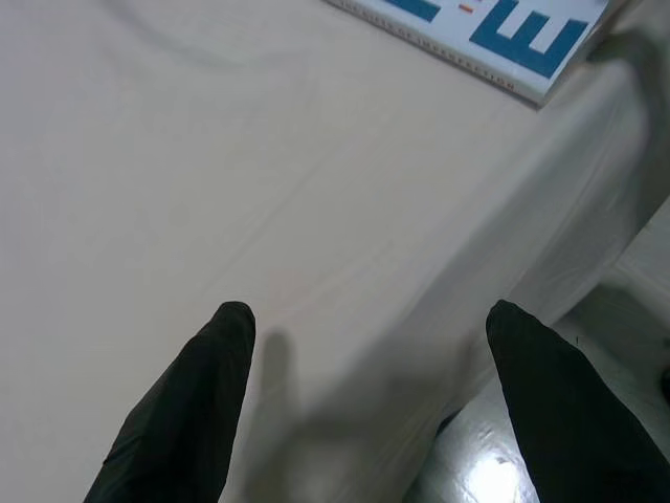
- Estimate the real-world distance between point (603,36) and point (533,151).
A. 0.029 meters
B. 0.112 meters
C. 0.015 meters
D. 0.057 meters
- D
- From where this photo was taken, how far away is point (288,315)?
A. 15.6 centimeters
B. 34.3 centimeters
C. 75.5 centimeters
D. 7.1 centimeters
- A
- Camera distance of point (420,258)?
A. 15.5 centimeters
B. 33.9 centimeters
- A
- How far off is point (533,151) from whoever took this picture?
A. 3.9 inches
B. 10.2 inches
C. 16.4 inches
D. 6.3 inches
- D
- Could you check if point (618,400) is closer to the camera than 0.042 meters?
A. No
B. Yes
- A
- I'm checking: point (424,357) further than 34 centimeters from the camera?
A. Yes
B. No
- B
